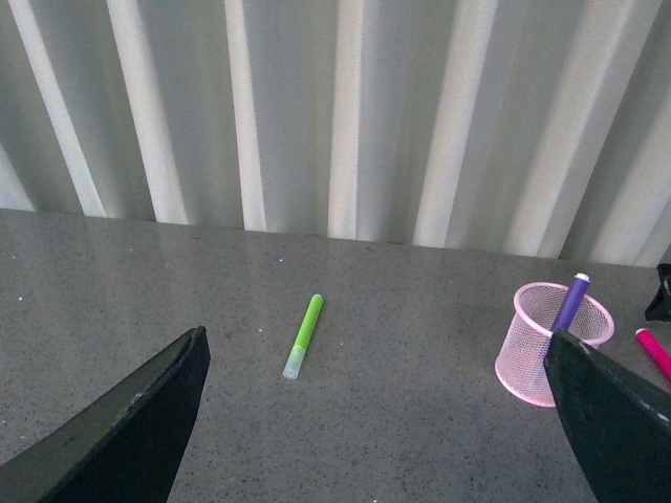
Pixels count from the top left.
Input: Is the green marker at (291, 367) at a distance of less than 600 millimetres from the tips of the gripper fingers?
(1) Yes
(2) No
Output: 1
